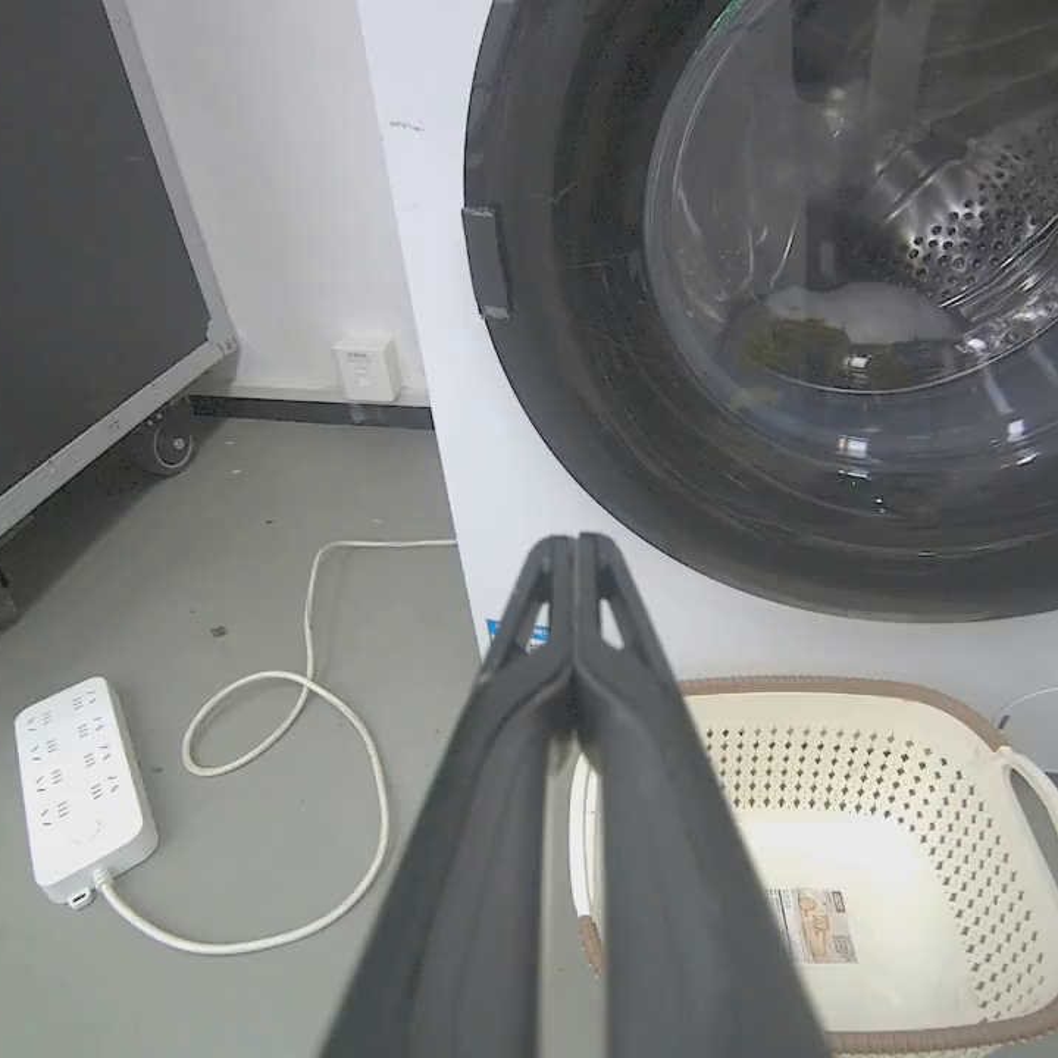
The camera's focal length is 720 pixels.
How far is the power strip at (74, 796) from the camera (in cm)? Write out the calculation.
Physical span: about 10.4 cm
Edges: (25, 811), (138, 777)
Apparent span = sqrt((138 - 25)^2 + (811 - 777)^2) = 118 px
Distance from the camera = focal length * physical span / apparent span = 720 * 10.4 / 118 = 63.5 cm
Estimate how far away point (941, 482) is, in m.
0.44
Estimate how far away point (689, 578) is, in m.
0.55
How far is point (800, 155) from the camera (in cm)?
39.7
